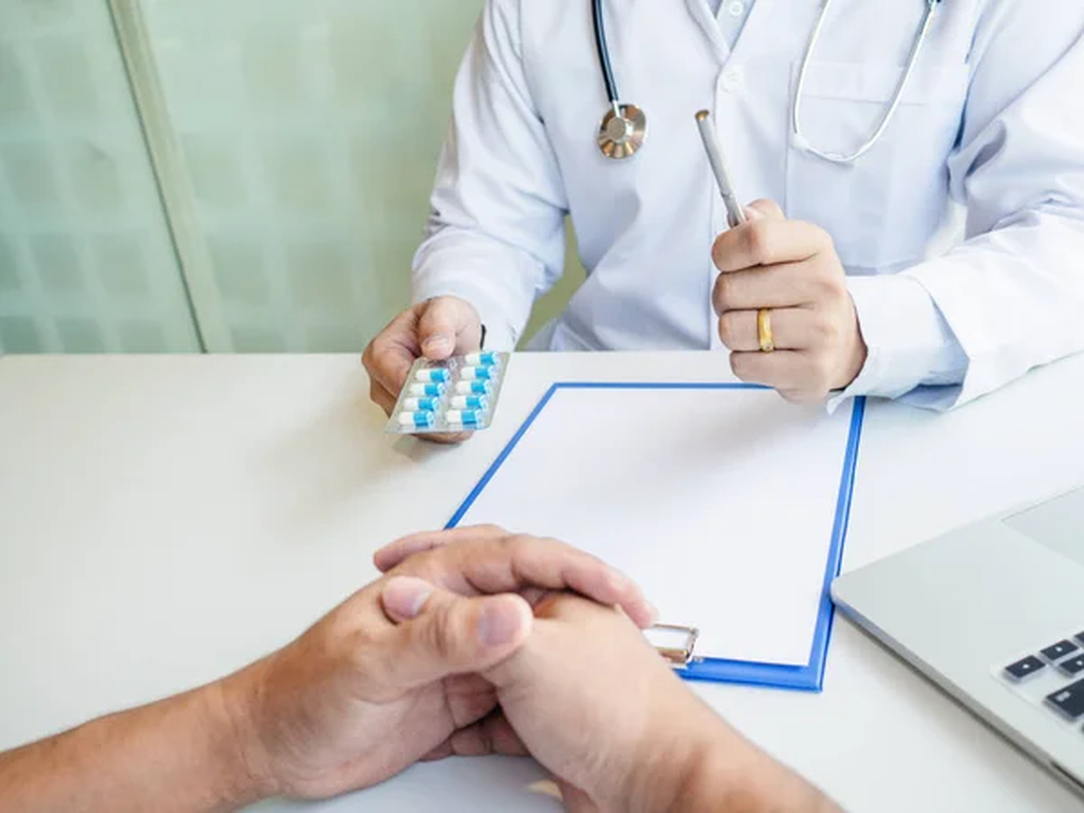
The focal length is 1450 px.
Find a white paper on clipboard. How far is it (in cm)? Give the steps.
Position in the image: (687, 504)
Edges: (517, 443), (828, 555)
Size in the image = √((828 - 517)² + (555 - 443)²) = 331 px
Real size ≈ 21.1 cm
Depth = focal length · real size / size in the image = 1450 · 21.1 / 331 = 92.4 cm
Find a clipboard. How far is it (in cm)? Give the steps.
Position in the image: (692, 631)
Edges: (555, 385), (830, 631)
Size in the image = √((830 - 555)² + (631 - 385)²) = 369 px
Real size ≈ 19.7 cm
Depth = focal length · real size / size in the image = 1450 · 19.7 / 369 = 77.4 cm
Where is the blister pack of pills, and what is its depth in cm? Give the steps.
Position in the image: (450, 394)
Edges: (389, 423), (506, 369)
Size in the image = √((506 - 389)² + (423 - 369)²) = 129 px
Real size ≈ 9.0 cm
Depth = focal length · real size / size in the image = 1450 · 9.0 / 129 = 101.2 cm
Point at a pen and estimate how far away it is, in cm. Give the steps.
Position in the image: (719, 168)
Edges: (701, 111), (738, 224)
Size in the image = √((738 - 701)² + (224 - 111)²) = 119 px
Real size ≈ 7.5 cm
Depth = focal length · real size / size in the image = 1450 · 7.5 / 119 = 91.4 cm
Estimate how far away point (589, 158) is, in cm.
129.7
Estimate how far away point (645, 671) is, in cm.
71.2
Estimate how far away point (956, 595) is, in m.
0.784
